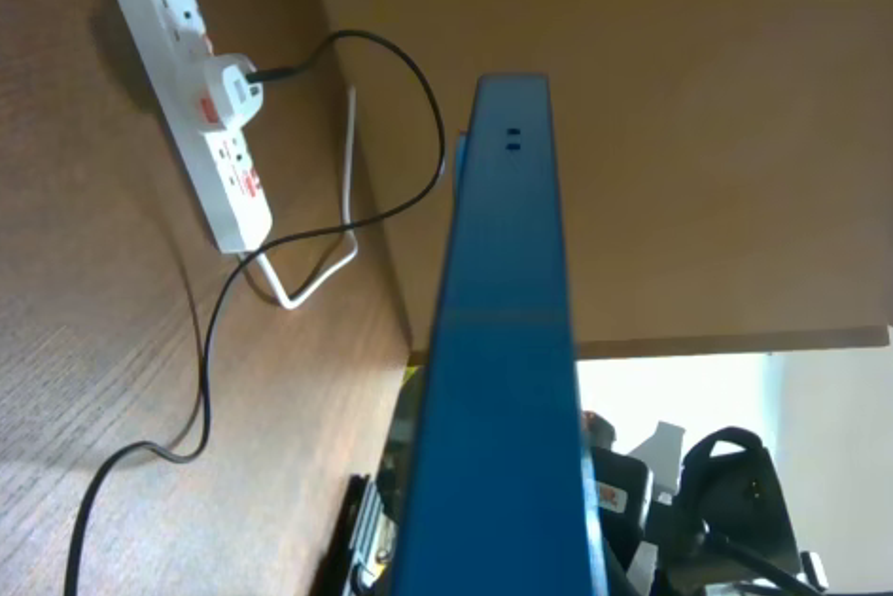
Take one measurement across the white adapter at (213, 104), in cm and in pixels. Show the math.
Real size ≈ 7.3 cm
Edges: (167, 123), (262, 85)
Size in the image = sqrt((262 - 167)^2 + (123 - 85)^2) = 102 px
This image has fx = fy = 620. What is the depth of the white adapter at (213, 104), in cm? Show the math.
Depth = focal length * real size / size in the image = 620 * 7.3 / 102 = 44.4 cm
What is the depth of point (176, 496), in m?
0.416
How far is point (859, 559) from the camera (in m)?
3.335
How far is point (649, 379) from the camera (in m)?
2.876
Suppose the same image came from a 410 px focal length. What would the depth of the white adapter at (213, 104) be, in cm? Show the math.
Depth = focal length * real size / size in the image = 410 * 7.3 / 102 = 29.3 cm
